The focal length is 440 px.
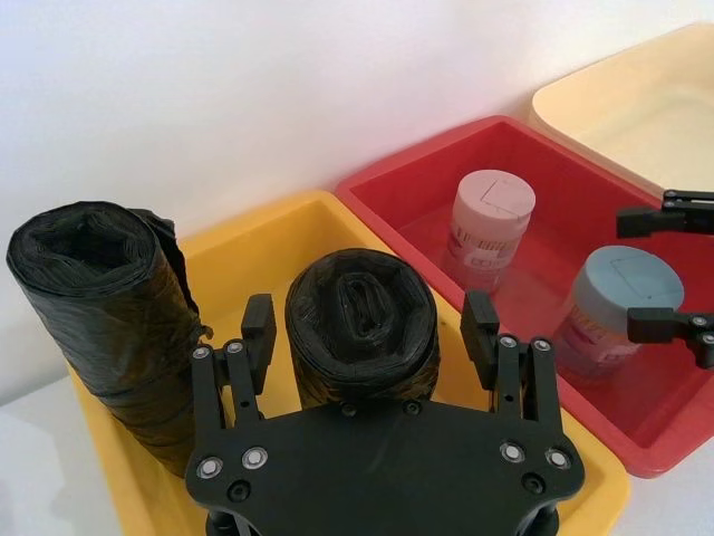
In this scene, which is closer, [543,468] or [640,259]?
[543,468]

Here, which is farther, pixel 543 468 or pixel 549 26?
pixel 549 26

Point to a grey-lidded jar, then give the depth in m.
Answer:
(616, 293), 0.231 m

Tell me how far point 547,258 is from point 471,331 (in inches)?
9.37

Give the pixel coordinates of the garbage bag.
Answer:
(359, 336)

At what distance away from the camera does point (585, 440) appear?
7.34 inches

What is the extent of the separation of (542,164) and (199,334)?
0.306m

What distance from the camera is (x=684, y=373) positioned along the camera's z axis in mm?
290

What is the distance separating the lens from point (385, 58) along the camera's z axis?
28.5 centimetres

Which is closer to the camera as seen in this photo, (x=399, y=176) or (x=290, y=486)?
(x=290, y=486)

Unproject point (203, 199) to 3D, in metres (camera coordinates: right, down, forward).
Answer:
(-0.090, -0.041, 0.259)

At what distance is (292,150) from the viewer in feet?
0.923

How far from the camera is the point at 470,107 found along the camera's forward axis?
36.9cm

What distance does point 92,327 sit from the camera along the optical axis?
13.5cm

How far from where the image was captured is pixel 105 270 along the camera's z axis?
134 mm

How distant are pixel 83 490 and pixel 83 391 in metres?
0.077

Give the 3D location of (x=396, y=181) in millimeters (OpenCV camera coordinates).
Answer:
(31, -67, 337)

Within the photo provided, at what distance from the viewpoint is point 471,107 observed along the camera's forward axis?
370mm

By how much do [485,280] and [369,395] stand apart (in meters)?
0.211
